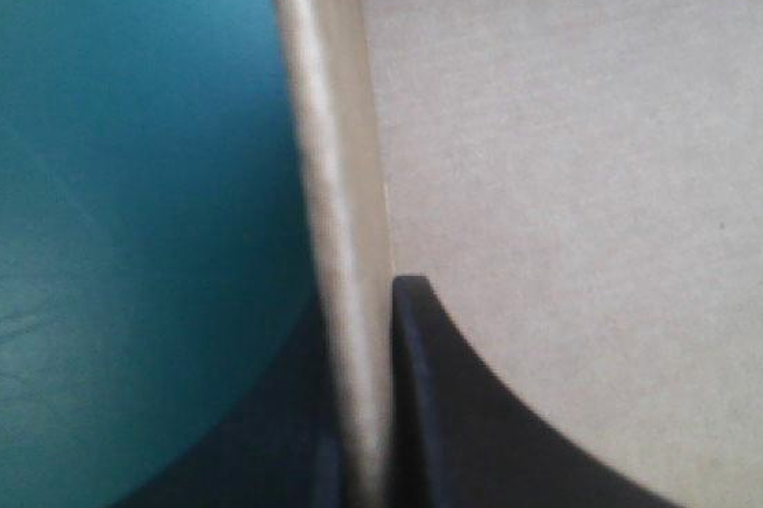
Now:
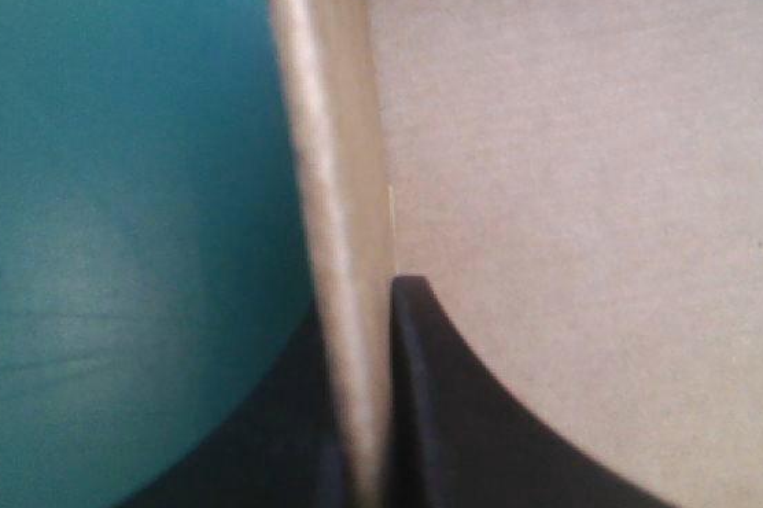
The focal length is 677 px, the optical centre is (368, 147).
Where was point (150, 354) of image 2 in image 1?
[95, 305]
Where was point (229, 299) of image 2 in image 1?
[163, 251]
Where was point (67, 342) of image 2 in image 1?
[20, 301]
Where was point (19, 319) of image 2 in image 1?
out of view
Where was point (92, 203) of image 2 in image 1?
[36, 177]
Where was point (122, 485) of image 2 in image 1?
[76, 423]
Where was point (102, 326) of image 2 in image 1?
[50, 284]
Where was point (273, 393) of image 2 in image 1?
on the gripper
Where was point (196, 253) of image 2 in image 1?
[132, 214]
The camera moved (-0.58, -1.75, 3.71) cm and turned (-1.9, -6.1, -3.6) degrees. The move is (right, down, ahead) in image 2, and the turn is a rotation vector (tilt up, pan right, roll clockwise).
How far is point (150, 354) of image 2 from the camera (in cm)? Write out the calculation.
Match in image 1: (95, 305)
Lens distortion: small
Corrected for the turn = (95, 305) rotated by (1.9, 6.1, 3.6) degrees = (169, 262)
Disparity in y = 262 - 354 = -92 px
Pixels from centre = 262 - 147 = 115 px
Depth = (focal length * move down - pixels from centre * move ahead) / disparity = (677 * (-1.75) - 115 * 3.71) / (-92) = (-1184.75 - 426.65) / (-92) = -1611.4 / (-92) = 17.5 cm
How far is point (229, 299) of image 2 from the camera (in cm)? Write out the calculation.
Match in image 1: (163, 251)
Lens distortion: small
Corrected for the turn = (163, 251) rotated by (1.9, 6.1, 3.6) degrees = (235, 215)
Disparity in y = 215 - 299 = -84 px
Pixels from centre = 215 - 147 = 68 px
Depth = (focal length * move down - pixels from centre * move ahead) / disparity = (677 * (-1.75) - 68 * 3.71) / (-84) = (-1184.75 - 252.28) / (-84) = -1437.03 / (-84) = 17.1 cm
